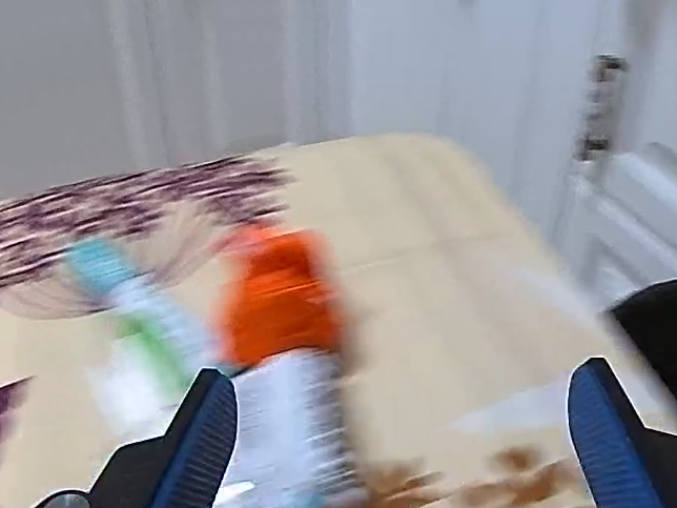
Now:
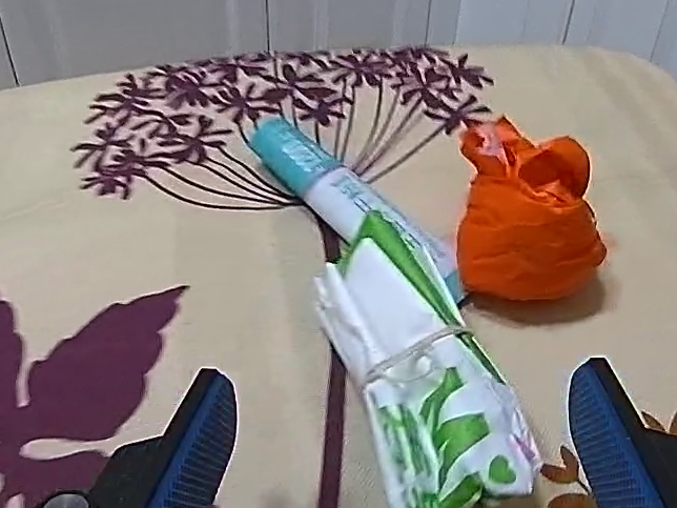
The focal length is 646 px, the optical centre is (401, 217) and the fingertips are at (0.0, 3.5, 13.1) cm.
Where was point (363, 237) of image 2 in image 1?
[129, 334]
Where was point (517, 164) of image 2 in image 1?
[255, 259]
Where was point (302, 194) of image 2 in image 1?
[105, 302]
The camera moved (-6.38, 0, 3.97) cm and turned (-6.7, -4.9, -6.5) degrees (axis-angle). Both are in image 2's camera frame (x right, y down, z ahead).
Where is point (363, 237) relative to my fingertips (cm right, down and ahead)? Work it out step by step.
In image 1: (129, 334)
Lens distortion: too large to triangulate
Depth by eye ≈ 16.9 cm
Right of the camera = (x − centre x) × depth ÷ focal length = (363 − 401) × 16.9 ÷ 646 = -1.0 cm
Down from the camera = (y − centre y) × depth ÷ focal length = (237 − 217) × 16.9 ÷ 646 = 0.5 cm
From the fingertips = (right, down, depth) − fingertips = (-1.0, 0.5, 16.9) − (0.0, 3.5, 13.1) = (-1.0, -3.0, 3.8) cm
Between the fingers? no
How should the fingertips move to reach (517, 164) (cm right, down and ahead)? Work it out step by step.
In image 1: (255, 259)
Lens distortion: small
Without the rotation = (255, 259) rotated by (6.7, 4.9, 6.5) degrees = (312, 170)
Parallax in x = 312 − 517 = -205 px
Pixels from centre = 312 − 401 = -89 px
Depth = (focal length × move right − pixels from centre × move ahead) ÷ parallax = (646 × (-6.38) − (-89) × 3.97) ÷ (-205) = (-4121.48 − (-353.33)) ÷ (-205) = -3768.15 ÷ (-205) = 18.4 cm
Right of the camera = (x − centre x) × depth ÷ focal length = (517 − 401) × 18.4 ÷ 646 = 3.3 cm
Down from the camera = (y − centre y) × depth ÷ focal length = (164 − 217) × 18.4 ÷ 646 = -1.5 cm
From the fingertips = (right, down, depth) − fingertips = (3.3, -1.5, 18.4) − (0.0, 3.5, 13.1) = (3.3, -5.0, 5.3) cm
Between the fingers? no
